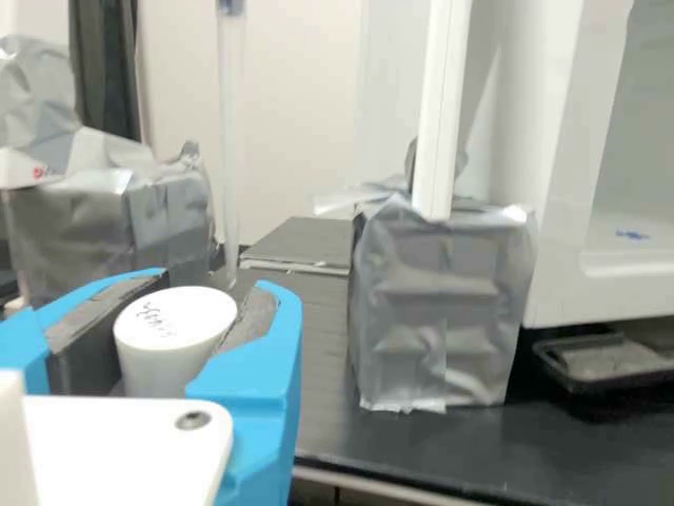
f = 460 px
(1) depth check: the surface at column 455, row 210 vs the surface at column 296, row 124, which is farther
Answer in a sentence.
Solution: It would be the surface at column 296, row 124.
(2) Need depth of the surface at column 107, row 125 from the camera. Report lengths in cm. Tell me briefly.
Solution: Somewhere near 110.4 centimetres.
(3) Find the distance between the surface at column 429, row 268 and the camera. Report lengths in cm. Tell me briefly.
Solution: 24.9 centimetres.
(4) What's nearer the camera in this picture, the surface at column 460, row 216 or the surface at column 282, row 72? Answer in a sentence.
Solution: The surface at column 460, row 216 is closer to the camera.
